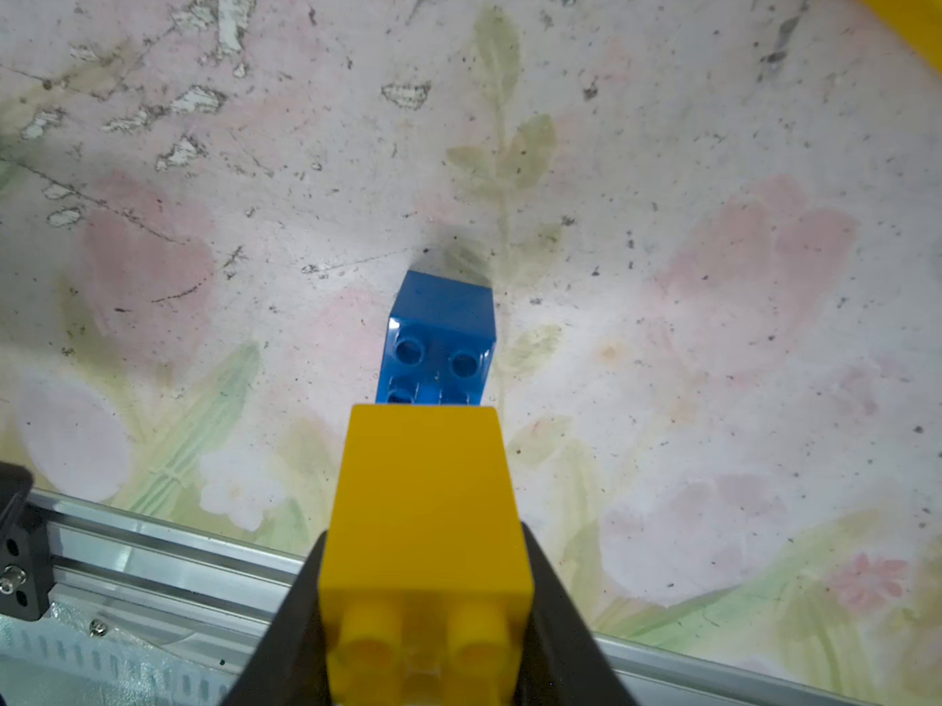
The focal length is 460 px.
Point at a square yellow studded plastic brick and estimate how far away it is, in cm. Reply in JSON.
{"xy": [424, 579], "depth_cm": 6.7}
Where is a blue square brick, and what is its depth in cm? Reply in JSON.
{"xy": [438, 353], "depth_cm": 13.3}
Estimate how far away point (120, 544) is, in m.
0.237
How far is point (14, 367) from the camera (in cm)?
20.6
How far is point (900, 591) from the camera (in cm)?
18.9
